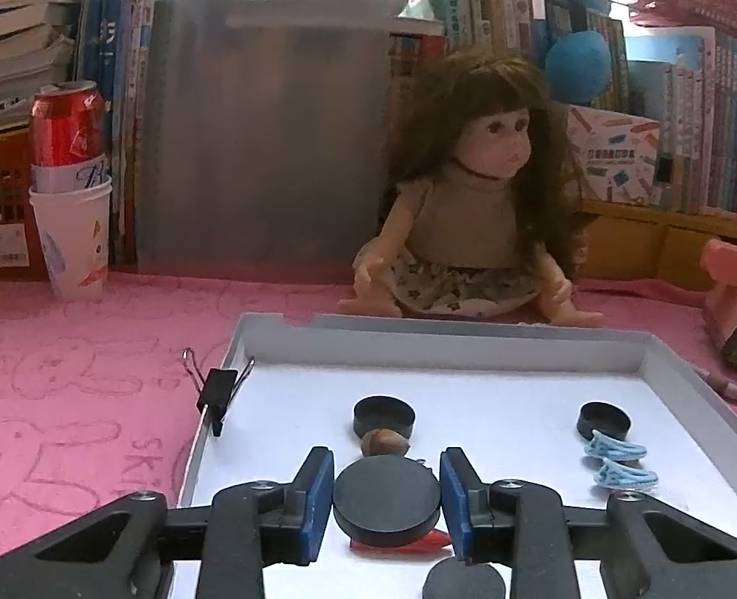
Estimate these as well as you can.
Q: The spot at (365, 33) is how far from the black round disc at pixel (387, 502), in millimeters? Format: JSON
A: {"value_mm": 453}
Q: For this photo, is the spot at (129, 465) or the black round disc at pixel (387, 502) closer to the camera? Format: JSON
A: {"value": "black round disc at pixel (387, 502)"}
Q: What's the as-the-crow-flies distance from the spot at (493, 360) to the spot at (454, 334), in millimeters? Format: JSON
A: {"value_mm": 35}
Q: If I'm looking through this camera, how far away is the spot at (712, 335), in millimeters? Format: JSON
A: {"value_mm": 440}
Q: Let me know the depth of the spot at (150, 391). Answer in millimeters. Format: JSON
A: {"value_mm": 318}
